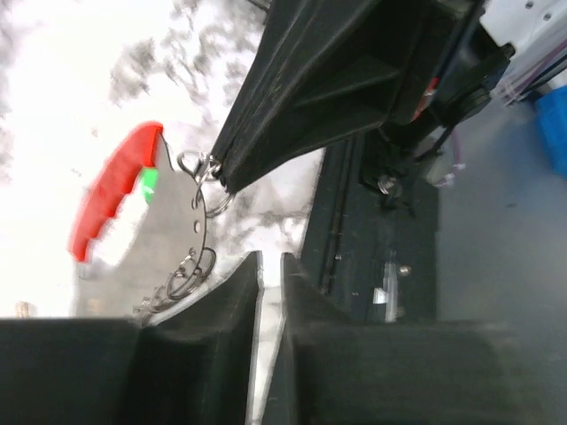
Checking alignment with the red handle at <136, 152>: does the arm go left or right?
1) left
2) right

1

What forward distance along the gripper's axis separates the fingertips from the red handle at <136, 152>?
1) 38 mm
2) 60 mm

1

